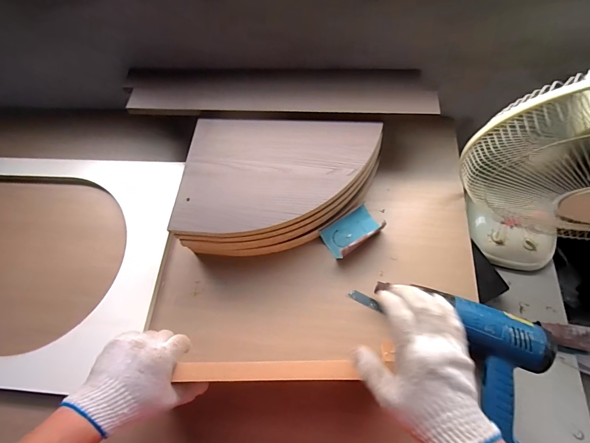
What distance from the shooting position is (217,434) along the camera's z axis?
1.782 ft

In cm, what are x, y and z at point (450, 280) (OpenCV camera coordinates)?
(28.9, 10.9, 61.3)

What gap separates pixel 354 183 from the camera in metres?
0.606

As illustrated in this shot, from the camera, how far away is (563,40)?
59.1 centimetres

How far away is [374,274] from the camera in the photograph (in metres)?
0.628

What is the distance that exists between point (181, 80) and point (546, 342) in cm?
87.4

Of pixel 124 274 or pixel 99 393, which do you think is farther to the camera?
pixel 124 274

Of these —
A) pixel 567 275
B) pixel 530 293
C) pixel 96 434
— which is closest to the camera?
pixel 96 434

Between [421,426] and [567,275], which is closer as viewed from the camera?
[421,426]

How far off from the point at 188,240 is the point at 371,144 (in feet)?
1.254

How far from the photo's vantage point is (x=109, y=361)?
16.53 inches

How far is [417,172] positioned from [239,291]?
0.451 metres

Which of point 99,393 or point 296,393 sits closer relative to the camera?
point 99,393

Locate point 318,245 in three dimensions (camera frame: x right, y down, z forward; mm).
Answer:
(46, 49, 666)

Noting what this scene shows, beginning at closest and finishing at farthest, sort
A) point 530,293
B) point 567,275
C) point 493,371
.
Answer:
point 493,371 < point 530,293 < point 567,275

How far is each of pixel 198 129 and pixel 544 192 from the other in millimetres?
654

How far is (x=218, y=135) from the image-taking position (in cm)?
65.8

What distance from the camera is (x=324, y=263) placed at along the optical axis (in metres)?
0.652

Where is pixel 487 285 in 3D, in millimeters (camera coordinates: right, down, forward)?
(435, 144, 748)

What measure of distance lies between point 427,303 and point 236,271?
387mm

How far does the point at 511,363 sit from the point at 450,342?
8.87 inches

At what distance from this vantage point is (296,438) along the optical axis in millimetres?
542

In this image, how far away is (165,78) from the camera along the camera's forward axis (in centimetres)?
75.7
